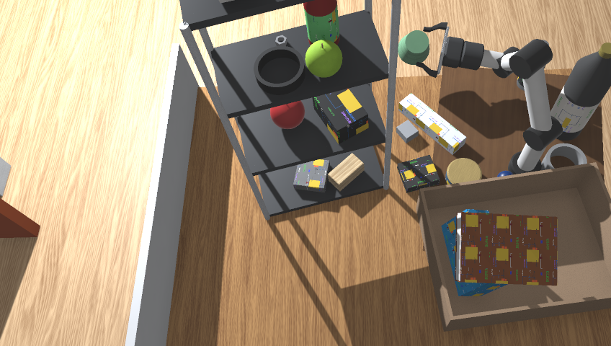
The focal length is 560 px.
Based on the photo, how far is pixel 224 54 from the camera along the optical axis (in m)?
1.048

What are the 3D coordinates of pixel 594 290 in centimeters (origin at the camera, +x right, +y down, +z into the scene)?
(64.8, 26.2, 124.5)

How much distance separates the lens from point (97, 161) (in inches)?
90.66

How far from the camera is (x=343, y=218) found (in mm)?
1390

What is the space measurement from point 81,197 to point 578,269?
1.808m

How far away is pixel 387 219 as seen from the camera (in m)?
1.376

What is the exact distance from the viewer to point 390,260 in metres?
1.329

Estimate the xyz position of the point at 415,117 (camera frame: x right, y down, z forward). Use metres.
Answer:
(0.288, -0.147, 1.460)

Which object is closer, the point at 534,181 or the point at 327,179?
the point at 534,181

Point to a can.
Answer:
(462, 171)

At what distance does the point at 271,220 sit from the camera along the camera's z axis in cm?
140.8

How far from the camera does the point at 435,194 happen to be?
1297 millimetres

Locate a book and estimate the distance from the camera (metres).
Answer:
(506, 249), 1.163 metres

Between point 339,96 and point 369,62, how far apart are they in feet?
0.639

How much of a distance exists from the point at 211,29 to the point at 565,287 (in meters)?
1.898

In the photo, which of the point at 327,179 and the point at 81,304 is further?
the point at 81,304

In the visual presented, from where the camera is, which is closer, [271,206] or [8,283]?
[271,206]

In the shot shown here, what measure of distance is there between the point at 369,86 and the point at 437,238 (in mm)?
401

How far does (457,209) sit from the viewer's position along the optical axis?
1.365 metres

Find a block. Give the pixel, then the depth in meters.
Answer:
(346, 171), 1.386 meters
